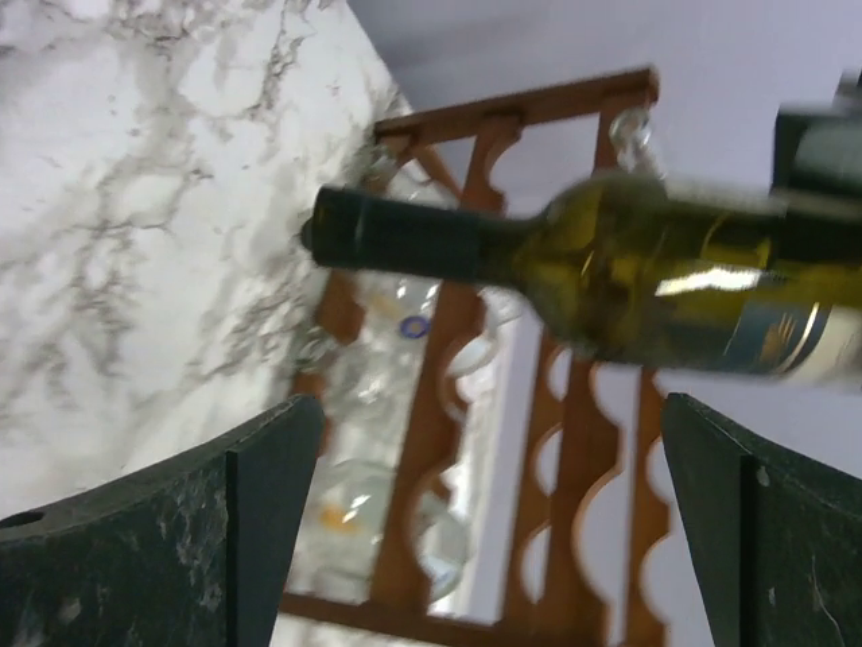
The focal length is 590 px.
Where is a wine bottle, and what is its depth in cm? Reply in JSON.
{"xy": [705, 279], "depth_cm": 18.9}
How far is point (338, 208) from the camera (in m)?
0.193
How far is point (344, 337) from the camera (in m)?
0.457
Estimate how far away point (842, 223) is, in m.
0.199
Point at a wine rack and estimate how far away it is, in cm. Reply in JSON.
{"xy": [562, 620], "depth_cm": 30.1}
